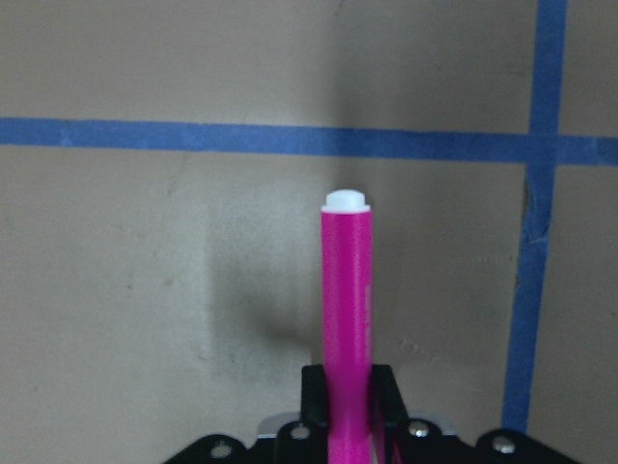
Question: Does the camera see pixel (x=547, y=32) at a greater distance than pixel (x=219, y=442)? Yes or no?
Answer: yes

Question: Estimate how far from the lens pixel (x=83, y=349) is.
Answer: approx. 17.2 centimeters

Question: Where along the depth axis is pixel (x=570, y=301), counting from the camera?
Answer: approx. 16.5 centimeters

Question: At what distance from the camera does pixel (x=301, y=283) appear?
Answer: approx. 16.7 centimeters

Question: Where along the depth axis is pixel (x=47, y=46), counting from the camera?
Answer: approx. 15.8 centimeters

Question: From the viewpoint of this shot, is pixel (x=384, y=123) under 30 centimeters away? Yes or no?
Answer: yes

